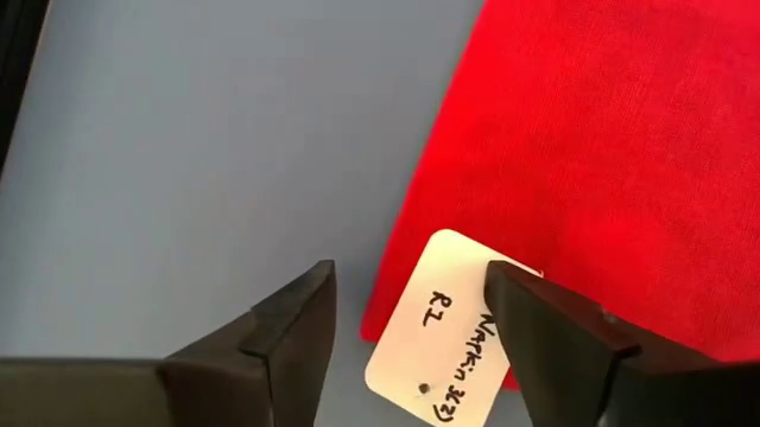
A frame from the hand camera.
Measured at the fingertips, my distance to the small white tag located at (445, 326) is 0.015 m.
